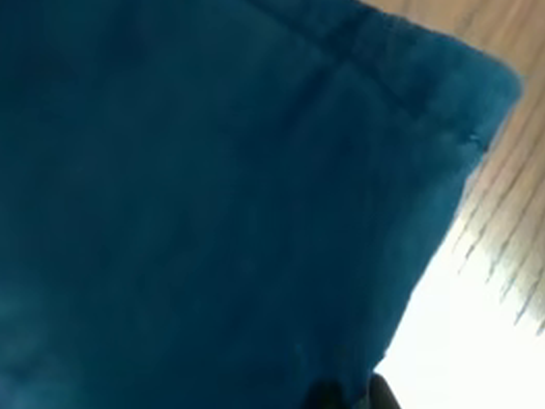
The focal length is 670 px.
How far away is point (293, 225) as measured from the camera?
191 millimetres

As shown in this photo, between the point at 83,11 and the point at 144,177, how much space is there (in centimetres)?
4.7

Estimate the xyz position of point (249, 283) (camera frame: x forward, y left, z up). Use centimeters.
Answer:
(19.4, 0.6, -2.2)

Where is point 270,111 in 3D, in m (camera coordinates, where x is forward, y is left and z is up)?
(0.187, 0.000, 0.026)

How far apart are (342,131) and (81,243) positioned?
8.0 centimetres

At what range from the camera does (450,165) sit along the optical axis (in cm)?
18.4

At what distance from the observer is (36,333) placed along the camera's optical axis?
201 millimetres

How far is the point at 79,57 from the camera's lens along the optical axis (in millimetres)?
186

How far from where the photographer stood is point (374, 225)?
189 millimetres

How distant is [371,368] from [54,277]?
94mm

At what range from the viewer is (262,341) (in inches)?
7.70

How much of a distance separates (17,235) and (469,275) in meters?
0.13

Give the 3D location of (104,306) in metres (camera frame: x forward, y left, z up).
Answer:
(0.198, 0.047, -0.029)

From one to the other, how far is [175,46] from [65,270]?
70 mm

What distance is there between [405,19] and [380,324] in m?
0.09

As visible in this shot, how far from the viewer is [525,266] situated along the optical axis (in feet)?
0.62

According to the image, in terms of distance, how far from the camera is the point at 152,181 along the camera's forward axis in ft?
0.63

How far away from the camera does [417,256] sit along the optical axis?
0.19m
